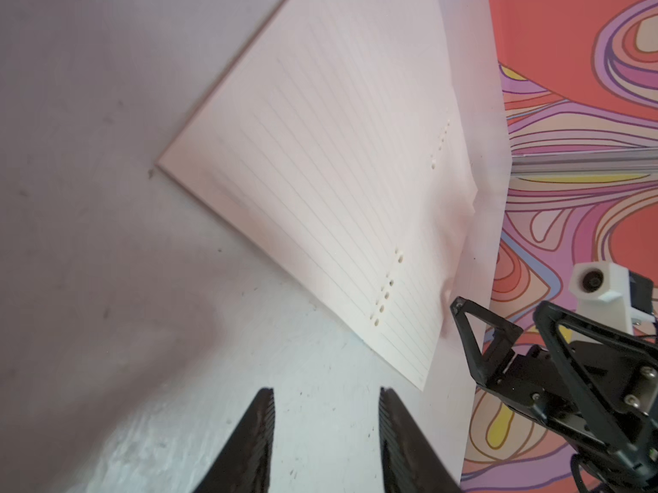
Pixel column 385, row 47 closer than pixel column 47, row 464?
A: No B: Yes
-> A: No
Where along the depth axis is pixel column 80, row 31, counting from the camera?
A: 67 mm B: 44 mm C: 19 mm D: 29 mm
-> A: 67 mm
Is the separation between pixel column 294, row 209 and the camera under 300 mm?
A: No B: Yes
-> B: Yes
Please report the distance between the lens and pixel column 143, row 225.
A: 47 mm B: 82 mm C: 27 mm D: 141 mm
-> B: 82 mm
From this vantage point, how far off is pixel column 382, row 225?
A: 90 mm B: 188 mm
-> B: 188 mm
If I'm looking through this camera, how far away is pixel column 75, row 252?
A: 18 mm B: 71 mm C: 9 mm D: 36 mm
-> B: 71 mm
